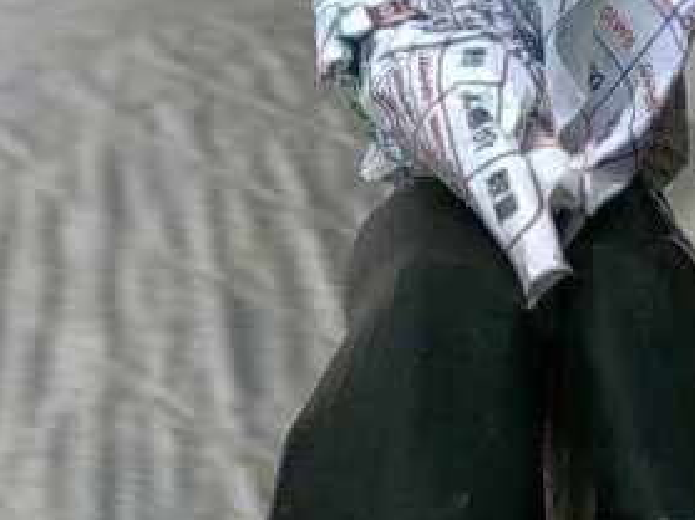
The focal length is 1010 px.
How far is point (3, 31) from where the picture was taken?
Approximately 875 mm.
Is point (143, 337) located more distant from the camera compared to point (619, 317)? (yes/no)
yes
Tell me how far into the scene point (133, 307) sits, measured from the camera.
Its depth is about 641 mm.
Can you see whether point (58, 232) or point (56, 38) is farther from the camera?
The more distant is point (56, 38).
